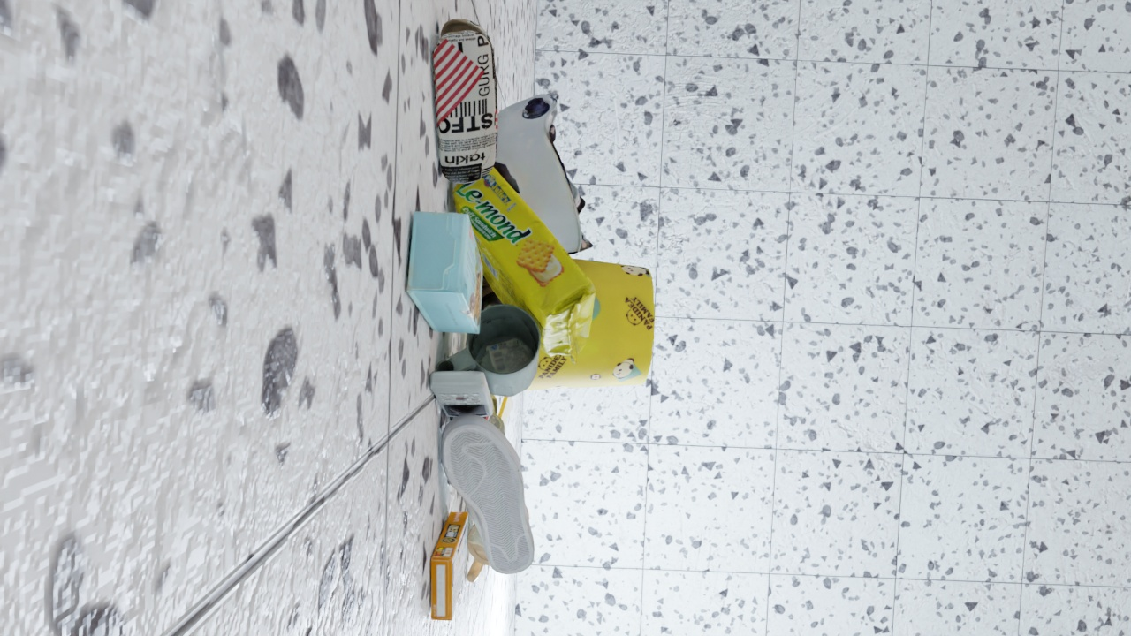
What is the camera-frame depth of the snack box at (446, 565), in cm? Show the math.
Edges: (453, 511), (437, 619)
True size across the line of sight: about 13.2 cm
Apparent size = sqrt((453 - 437)^2 + (619 - 511)^2) = 109 px
Focal length: about 810 px
Distance = focal length * true size / apparent size = 810 * 13.2 / 109 = 98.1 cm
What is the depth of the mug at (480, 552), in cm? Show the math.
Edges: (467, 549), (532, 549)
True size across the line of sight: about 10.6 cm
Apparent size = 532 - 467 = 65 px
Distance = focal length * true size / apparent size = 810 * 10.6 / 65 = 132.1 cm
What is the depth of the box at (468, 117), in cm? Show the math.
Edges: (463, 19), (468, 182)
True size across the line of sight: about 17.1 cm
Apparent size = sqrt((468 - 463)^2 + (182 - 19)^2) = 163 px
Distance = focal length * true size / apparent size = 810 * 17.1 / 163 = 85.0 cm
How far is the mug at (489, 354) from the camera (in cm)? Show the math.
Edges: (438, 369), (539, 329)
True size across the line of sight: about 12.6 cm
Apparent size = sqrt((539 - 438)^2 + (369 - 329)^2) = 109 px
Distance = focal length * true size / apparent size = 810 * 12.6 / 109 = 93.6 cm
